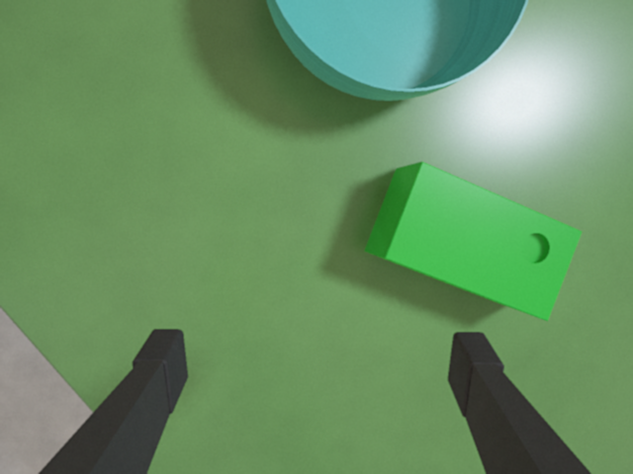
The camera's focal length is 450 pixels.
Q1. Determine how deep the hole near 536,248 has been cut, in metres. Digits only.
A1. 0.004

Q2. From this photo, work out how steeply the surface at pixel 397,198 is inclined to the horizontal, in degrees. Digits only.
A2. 90

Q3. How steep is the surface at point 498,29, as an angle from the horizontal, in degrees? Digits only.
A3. 85

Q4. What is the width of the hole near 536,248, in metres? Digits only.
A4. 0.016

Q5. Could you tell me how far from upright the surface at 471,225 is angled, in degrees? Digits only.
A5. 90

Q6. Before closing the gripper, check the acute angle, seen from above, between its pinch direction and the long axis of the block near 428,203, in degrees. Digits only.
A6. 21

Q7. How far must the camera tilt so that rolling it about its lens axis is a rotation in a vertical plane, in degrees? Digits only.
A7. 80

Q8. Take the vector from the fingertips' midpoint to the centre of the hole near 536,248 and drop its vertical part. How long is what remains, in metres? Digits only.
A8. 0.131

